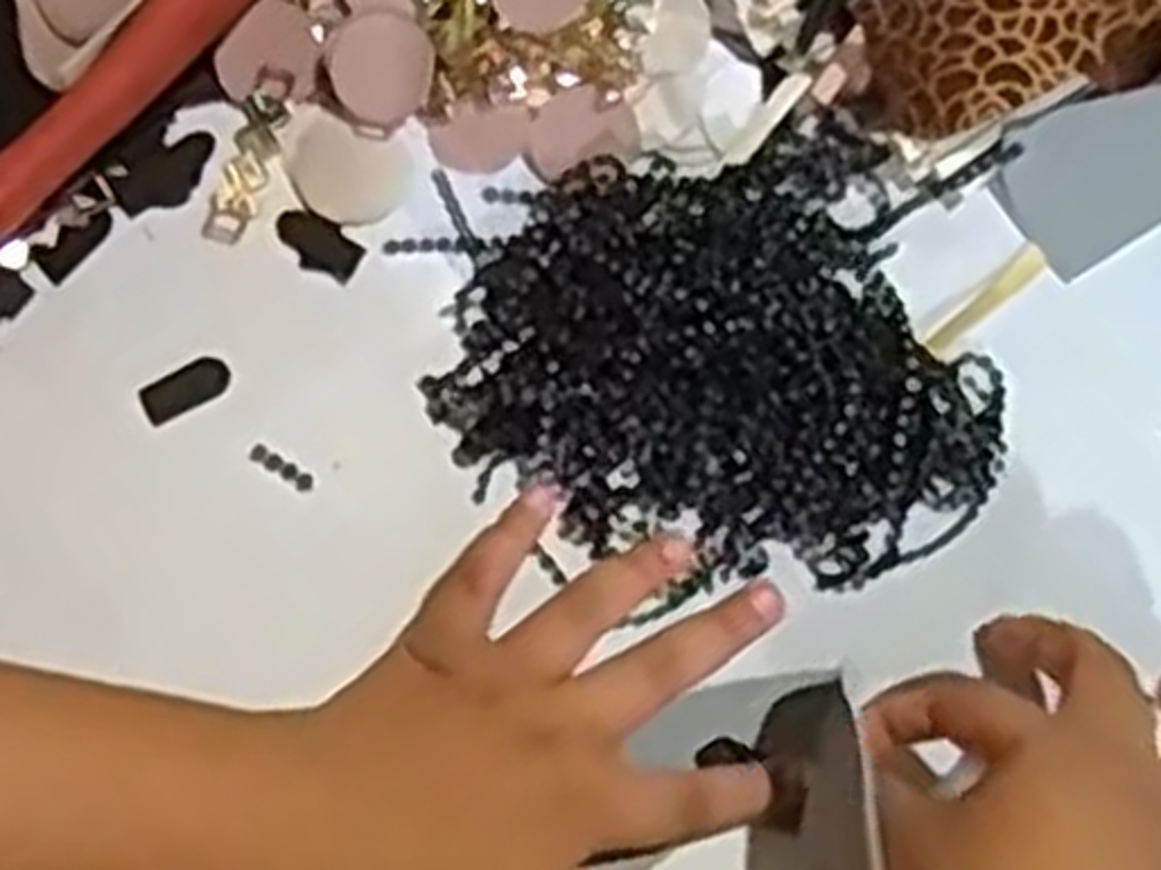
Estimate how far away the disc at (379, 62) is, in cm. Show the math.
Opposite edges: (380, 7), (381, 132)
Real size ≈ 4.0 cm
Size in pixels = √((381 - 380)² + (132 - 7)²) = 125 px
Focal length ≈ 1630 px
Distance from the camera = focal length × real size / size in pixels = 1630 × 4.0 / 125 = 52.2 cm
